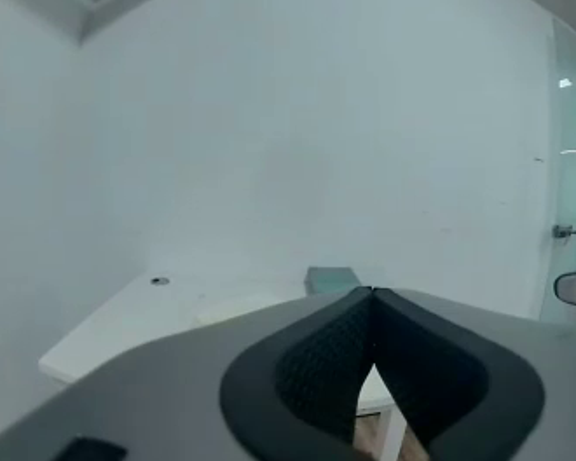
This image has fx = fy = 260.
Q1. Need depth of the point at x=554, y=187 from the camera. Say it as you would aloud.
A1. one hundred six centimetres

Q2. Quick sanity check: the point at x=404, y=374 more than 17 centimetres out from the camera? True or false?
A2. false

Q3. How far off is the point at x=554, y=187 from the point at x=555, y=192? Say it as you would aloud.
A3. four centimetres

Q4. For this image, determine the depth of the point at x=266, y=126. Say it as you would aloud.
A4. ninety-eight centimetres

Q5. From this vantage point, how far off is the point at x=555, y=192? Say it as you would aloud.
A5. one hundred six centimetres

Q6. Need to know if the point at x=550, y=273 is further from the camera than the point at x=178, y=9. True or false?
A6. true

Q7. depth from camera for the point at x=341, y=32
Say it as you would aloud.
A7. eighty-nine centimetres

